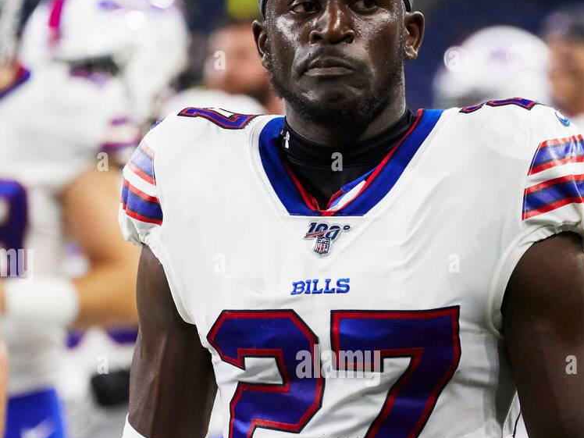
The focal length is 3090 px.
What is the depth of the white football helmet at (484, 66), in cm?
899.2
